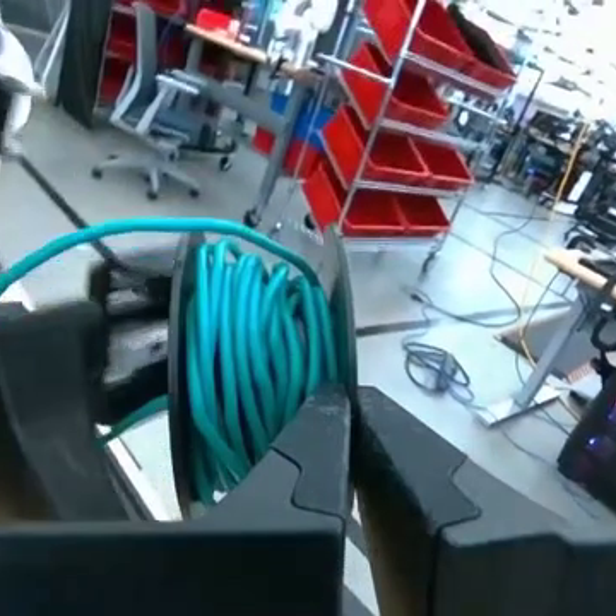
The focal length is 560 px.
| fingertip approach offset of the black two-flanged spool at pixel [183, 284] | 0.019 meters |
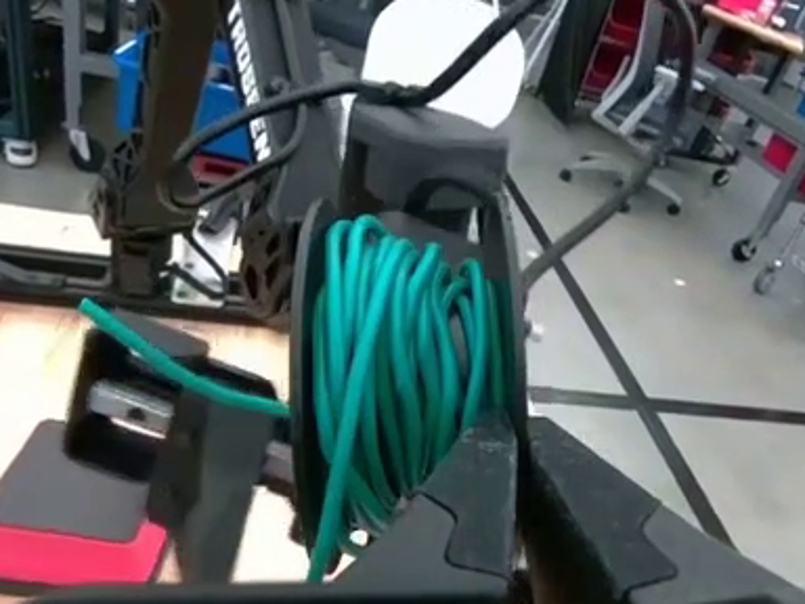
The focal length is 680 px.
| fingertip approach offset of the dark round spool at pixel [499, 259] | 0.023 meters |
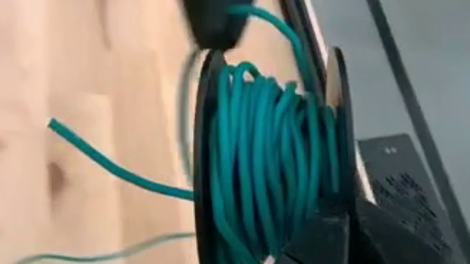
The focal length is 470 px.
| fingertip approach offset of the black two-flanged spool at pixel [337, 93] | 0.023 meters |
